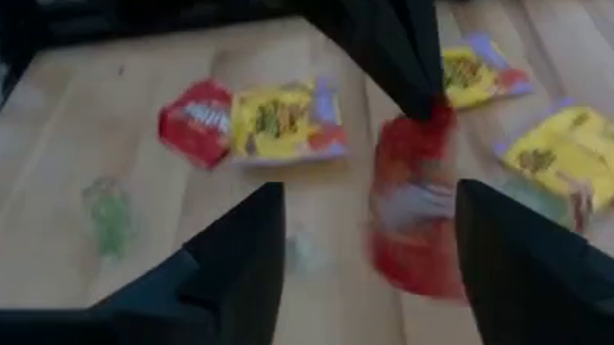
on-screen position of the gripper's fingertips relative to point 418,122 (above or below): below
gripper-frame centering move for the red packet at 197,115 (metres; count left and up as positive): (0.103, -0.087)
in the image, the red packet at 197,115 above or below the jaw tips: above
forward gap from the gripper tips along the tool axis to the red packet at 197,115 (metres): 0.285
